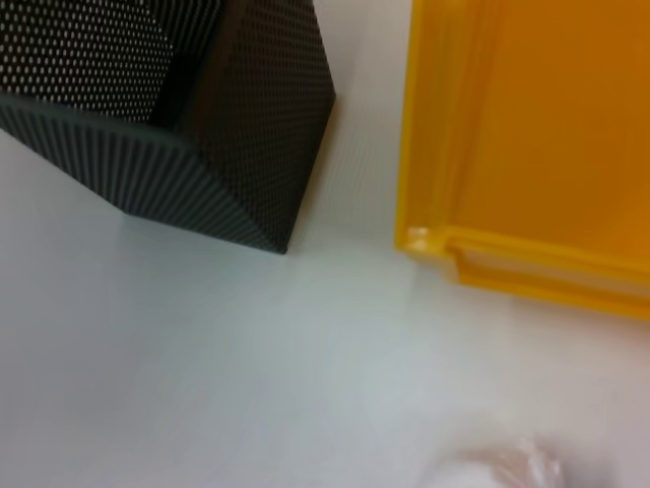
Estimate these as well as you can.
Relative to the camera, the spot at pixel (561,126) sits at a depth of 23 centimeters.
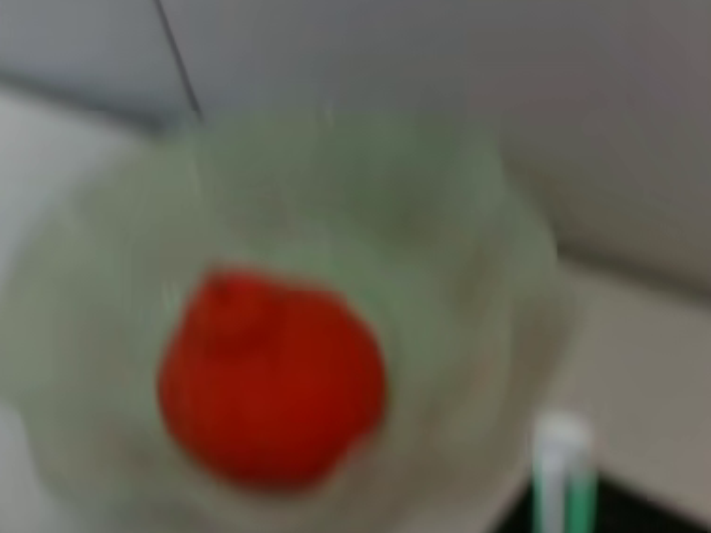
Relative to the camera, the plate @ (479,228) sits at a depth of 44 centimeters.
